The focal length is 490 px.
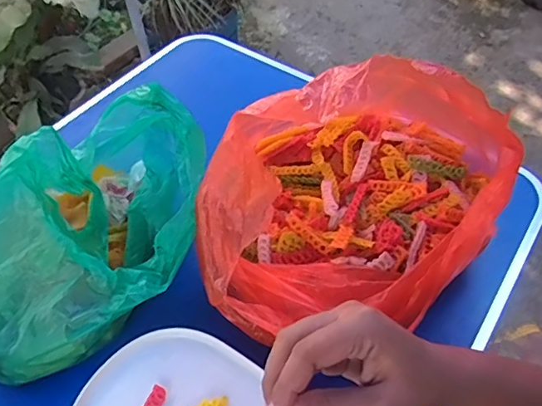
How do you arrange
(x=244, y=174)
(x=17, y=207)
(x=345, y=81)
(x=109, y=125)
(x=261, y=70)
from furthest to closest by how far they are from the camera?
(x=261, y=70), (x=109, y=125), (x=17, y=207), (x=244, y=174), (x=345, y=81)

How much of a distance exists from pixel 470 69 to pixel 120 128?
1622 millimetres

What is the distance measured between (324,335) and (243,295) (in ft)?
0.58

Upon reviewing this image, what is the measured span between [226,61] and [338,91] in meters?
0.44

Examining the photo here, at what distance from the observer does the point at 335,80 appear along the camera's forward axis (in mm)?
406

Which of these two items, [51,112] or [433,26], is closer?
[51,112]

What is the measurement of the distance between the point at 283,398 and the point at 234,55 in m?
0.60

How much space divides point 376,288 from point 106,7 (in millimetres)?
1818

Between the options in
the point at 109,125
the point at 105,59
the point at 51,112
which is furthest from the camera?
the point at 105,59

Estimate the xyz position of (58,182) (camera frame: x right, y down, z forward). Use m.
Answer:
(-0.208, -0.021, 0.493)

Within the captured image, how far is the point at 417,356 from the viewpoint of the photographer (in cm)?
30.4

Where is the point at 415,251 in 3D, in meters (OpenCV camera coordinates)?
(0.137, 0.046, 0.463)

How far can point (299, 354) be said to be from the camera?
28.9 centimetres

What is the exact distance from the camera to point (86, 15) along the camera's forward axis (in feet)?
3.82

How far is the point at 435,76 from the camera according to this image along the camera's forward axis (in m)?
0.39

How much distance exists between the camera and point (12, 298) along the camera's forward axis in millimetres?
465

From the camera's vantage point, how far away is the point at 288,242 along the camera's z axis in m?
0.48

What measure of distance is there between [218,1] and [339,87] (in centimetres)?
137.9

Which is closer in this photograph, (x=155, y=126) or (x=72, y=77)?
(x=155, y=126)

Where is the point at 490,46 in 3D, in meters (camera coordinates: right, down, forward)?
(0.823, -0.587, 1.819)

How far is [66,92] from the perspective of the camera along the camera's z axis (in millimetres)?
1517

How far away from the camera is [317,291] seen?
44.5 centimetres

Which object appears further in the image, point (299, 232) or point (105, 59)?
point (105, 59)
